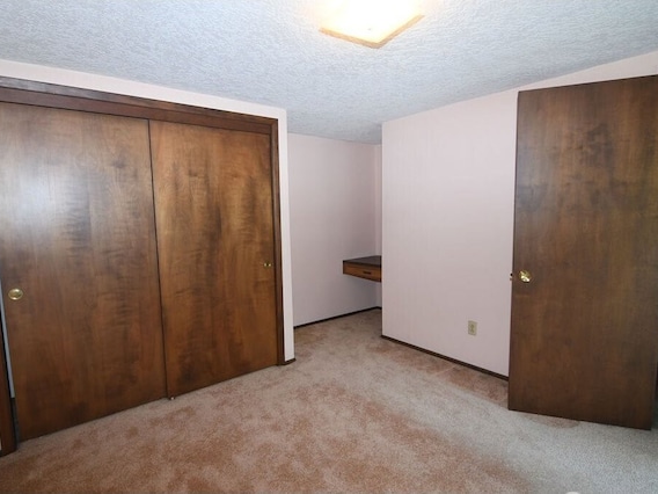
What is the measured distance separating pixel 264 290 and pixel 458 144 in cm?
205

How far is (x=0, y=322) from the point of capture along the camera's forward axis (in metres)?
1.83

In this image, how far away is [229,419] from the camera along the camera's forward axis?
7.15 ft

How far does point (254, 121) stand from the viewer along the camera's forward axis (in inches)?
105

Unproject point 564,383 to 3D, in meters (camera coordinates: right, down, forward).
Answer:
(1.49, 0.86, 2.19)

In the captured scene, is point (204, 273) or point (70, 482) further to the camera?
point (204, 273)

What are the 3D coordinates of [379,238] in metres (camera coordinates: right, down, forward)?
(0.69, -0.12, 4.72)

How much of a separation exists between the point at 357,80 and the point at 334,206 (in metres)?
2.08

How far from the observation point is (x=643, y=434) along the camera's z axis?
6.75ft

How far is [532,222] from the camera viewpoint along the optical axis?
2177 millimetres

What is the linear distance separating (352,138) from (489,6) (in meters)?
2.73

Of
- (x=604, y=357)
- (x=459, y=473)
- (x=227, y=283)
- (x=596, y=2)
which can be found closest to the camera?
(x=596, y=2)

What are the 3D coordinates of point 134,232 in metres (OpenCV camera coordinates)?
(-1.31, -0.10, 2.21)

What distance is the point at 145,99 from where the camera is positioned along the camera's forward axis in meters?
2.18

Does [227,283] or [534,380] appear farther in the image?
[227,283]

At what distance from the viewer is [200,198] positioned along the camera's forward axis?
2.45 m

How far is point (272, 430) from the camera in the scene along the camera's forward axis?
6.77 feet

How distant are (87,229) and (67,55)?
97cm

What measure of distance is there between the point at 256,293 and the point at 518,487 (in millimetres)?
2064

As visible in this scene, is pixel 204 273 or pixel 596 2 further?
pixel 204 273

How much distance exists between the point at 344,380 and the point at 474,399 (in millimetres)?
948

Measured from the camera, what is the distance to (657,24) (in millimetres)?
1695

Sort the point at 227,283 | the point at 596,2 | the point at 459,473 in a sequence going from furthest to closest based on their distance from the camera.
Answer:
the point at 227,283, the point at 459,473, the point at 596,2
